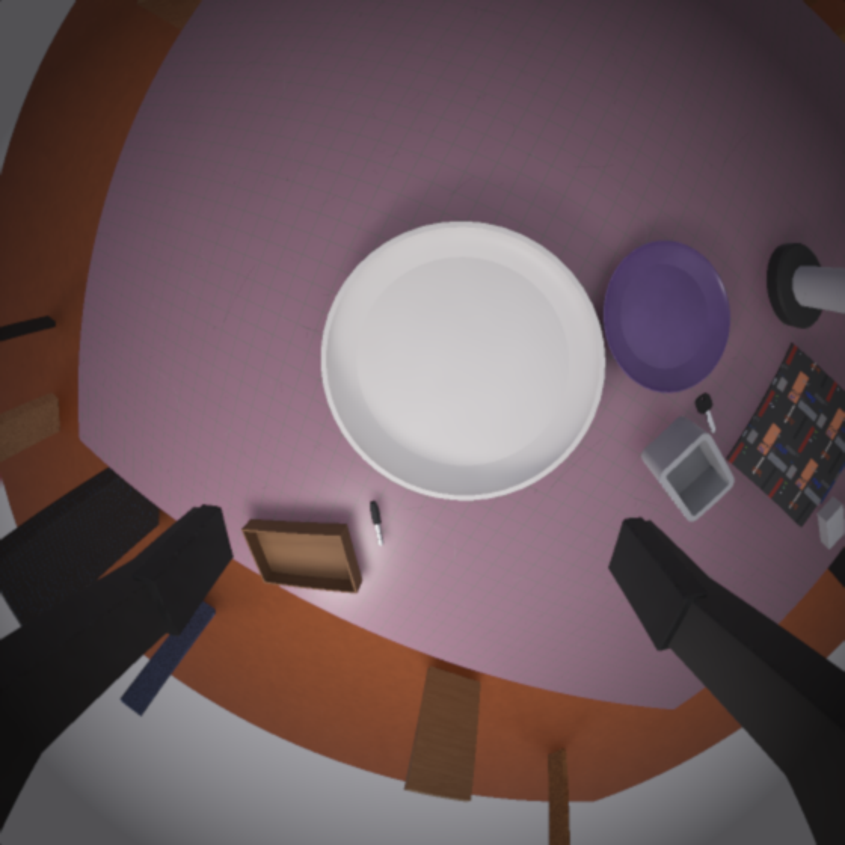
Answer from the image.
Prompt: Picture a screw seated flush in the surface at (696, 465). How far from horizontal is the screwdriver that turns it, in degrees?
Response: 89

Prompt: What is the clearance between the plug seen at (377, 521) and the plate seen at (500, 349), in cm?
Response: 4.8

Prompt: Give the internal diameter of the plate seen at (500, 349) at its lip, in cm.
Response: 23.3

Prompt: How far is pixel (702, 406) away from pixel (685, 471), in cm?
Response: 7.0

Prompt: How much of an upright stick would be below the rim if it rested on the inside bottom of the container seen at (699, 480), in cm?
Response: 4.1

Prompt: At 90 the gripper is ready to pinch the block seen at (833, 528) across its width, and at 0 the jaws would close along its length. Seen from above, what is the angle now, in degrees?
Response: 44

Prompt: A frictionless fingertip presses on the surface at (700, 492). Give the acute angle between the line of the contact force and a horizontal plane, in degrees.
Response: 0

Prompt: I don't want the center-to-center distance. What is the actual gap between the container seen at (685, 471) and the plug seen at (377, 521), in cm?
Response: 27.5

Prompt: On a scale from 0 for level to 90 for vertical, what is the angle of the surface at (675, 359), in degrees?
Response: 2

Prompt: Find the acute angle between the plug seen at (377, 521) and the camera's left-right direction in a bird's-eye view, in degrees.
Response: 84

